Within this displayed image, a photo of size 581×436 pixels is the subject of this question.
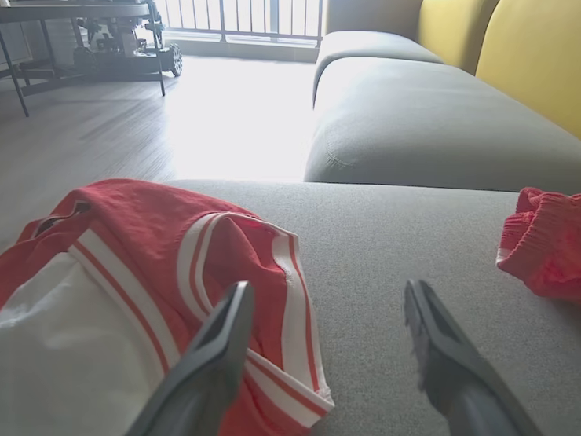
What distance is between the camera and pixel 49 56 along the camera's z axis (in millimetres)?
2337

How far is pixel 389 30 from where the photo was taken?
2.23 metres

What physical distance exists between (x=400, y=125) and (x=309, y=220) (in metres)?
0.42

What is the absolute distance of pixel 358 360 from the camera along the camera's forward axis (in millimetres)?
226

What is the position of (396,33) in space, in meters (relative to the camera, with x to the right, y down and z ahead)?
(0.620, -1.083, 2.218)

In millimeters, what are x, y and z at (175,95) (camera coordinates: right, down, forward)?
(-627, -670, 2169)

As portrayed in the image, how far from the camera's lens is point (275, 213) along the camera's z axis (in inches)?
14.97

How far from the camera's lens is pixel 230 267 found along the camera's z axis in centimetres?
24.3

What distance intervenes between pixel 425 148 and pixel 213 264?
1.677ft

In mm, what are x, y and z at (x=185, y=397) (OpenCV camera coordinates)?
(-20, 34, 72)

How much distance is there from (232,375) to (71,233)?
19.8 cm

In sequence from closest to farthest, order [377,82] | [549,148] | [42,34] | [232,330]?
[232,330] → [549,148] → [377,82] → [42,34]

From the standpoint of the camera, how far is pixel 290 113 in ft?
6.32

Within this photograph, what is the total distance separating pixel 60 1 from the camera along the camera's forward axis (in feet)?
7.29

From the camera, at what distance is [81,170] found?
1.35 metres

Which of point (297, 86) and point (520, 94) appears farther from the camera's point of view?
point (297, 86)

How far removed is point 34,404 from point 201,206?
5.89 inches

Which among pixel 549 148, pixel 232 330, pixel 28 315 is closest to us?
pixel 232 330

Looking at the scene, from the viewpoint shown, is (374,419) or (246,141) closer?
(374,419)

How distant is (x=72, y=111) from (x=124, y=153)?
0.62 meters

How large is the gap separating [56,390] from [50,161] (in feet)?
4.76

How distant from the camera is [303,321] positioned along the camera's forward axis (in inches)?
9.00

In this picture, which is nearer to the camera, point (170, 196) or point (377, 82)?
point (170, 196)
